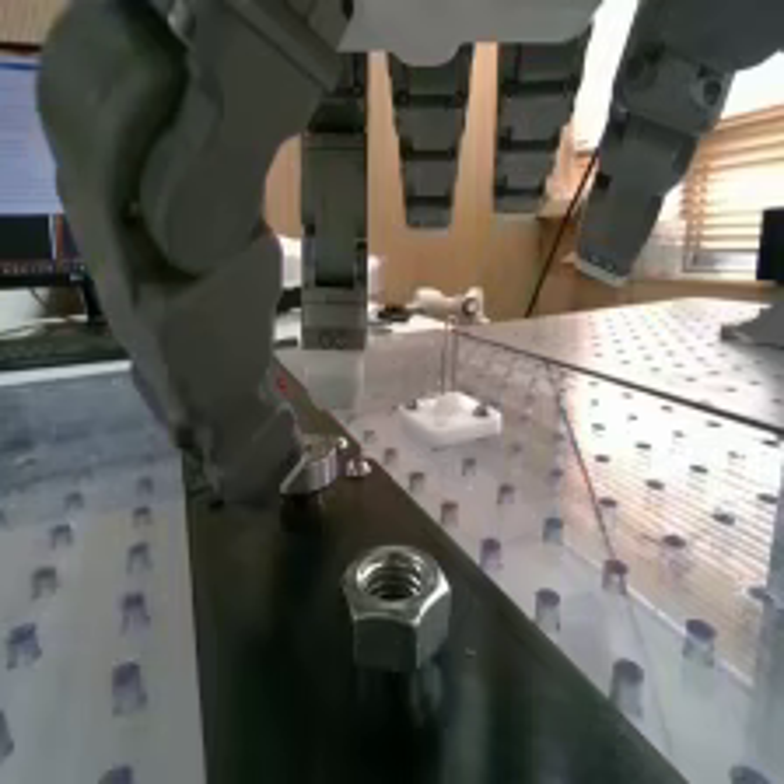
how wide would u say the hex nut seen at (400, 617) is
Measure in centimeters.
1.8 cm
